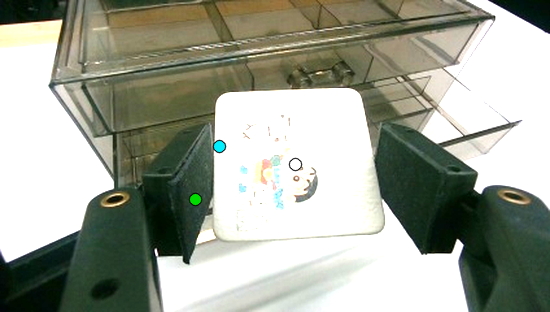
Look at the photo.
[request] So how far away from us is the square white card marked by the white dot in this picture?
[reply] approx. 0.098 metres
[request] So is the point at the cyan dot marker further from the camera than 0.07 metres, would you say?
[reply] yes
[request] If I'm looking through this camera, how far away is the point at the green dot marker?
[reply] approx. 0.081 metres
